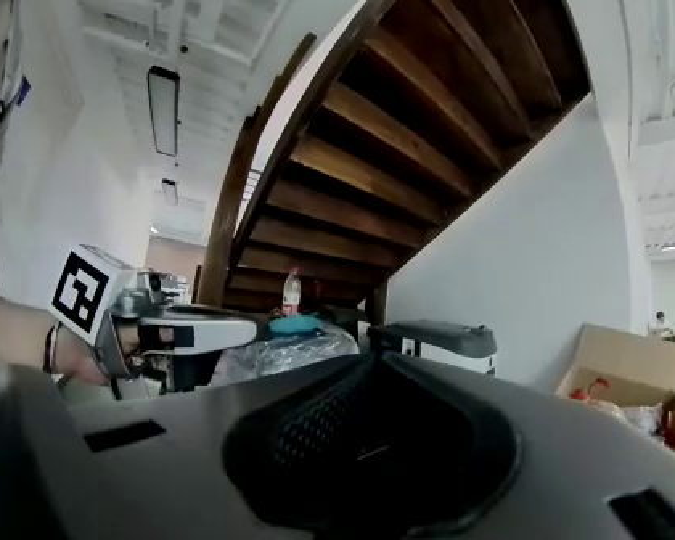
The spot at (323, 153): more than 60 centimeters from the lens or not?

Yes

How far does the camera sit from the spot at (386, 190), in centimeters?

It's roughly 129.3 centimeters from the lens.

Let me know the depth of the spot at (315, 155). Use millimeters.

Its depth is about 1049 millimeters.

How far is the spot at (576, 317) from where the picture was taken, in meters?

Roughly 0.930 meters.

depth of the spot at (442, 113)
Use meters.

About 0.899 meters.

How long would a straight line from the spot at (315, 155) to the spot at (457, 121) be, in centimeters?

Best guess: 70.2 centimeters.

